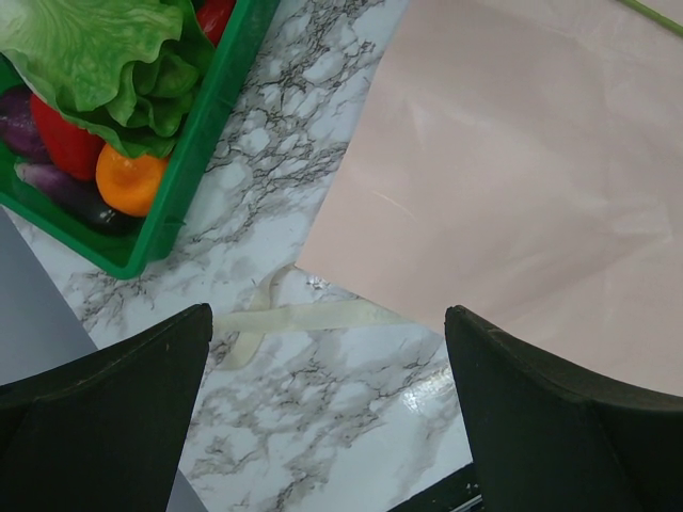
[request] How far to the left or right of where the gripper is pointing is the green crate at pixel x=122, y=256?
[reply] Left by 208 millimetres
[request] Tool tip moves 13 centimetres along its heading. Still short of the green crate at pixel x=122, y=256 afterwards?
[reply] Yes
